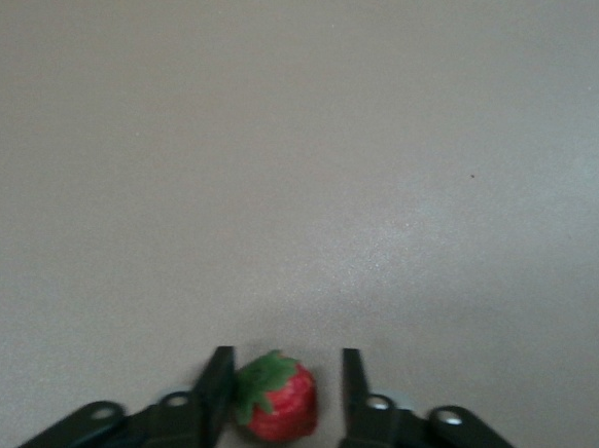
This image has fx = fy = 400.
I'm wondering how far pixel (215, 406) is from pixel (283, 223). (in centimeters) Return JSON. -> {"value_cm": 8.8}
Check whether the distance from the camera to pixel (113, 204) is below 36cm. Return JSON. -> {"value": true}
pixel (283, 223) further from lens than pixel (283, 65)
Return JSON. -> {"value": false}
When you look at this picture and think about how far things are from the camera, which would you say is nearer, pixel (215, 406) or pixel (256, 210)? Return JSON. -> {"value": "pixel (215, 406)"}
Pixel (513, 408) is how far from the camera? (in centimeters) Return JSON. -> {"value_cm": 18.2}
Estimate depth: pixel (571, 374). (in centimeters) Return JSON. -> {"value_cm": 19.3}
